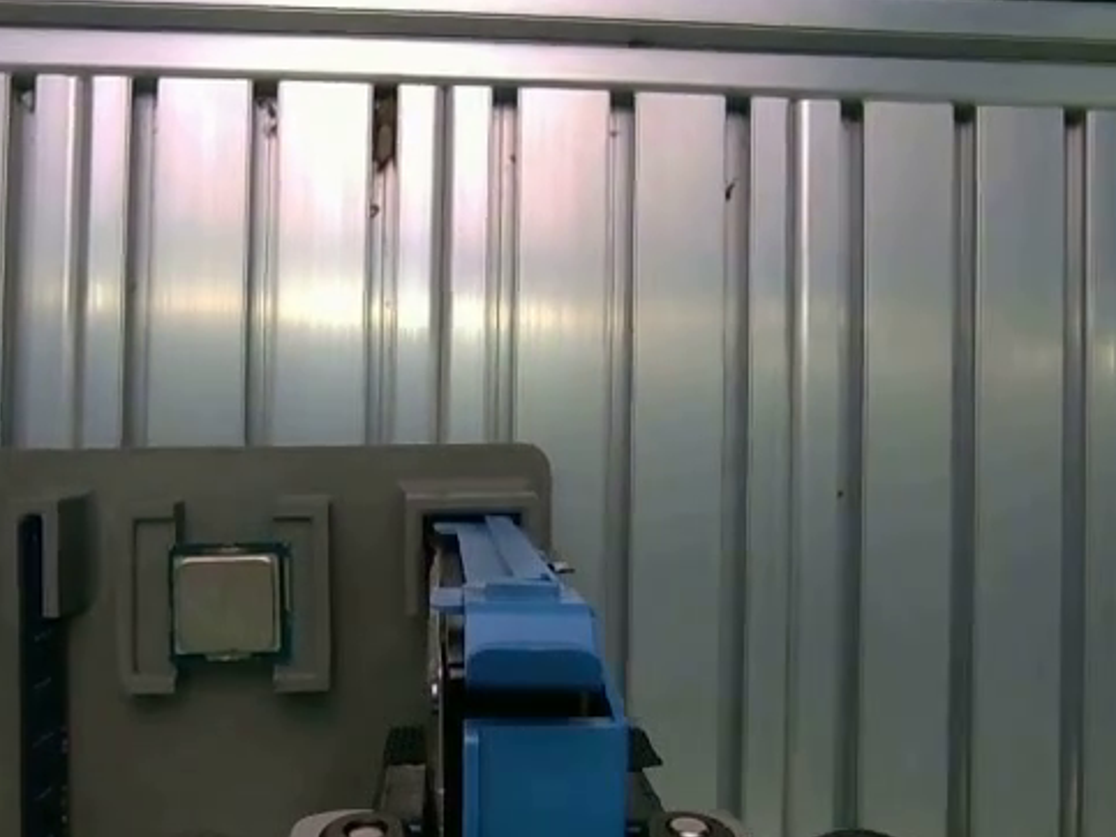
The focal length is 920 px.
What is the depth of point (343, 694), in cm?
29.3
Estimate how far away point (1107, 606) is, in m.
0.31
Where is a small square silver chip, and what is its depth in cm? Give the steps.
Location: (222, 593)
Opposite edges: (172, 604), (280, 604)
Span in the image = 280 − 172 = 108 px
Real span ≈ 3.3 cm
Distance = focal length × real span / span in the image = 920 × 3.3 / 108 = 28.1 cm
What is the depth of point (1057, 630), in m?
0.31
